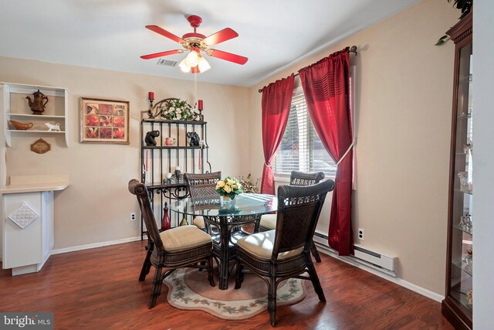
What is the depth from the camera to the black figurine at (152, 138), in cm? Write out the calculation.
Edges: (152, 130), (152, 146)
Real span across the view ≈ 24.9 cm
Span in the image = 146 - 130 = 16 px
Focal length ≈ 250 px
Distance from the camera = focal length * real span / span in the image = 250 * 24.9 / 16 = 389.1 cm
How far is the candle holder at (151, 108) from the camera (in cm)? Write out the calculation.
Edges: (150, 99), (150, 118)
Real span across the view ≈ 30.3 cm
Span in the image = 118 - 99 = 19 px
Distance from the camera = focal length * real span / span in the image = 250 * 30.3 / 19 = 398.7 cm
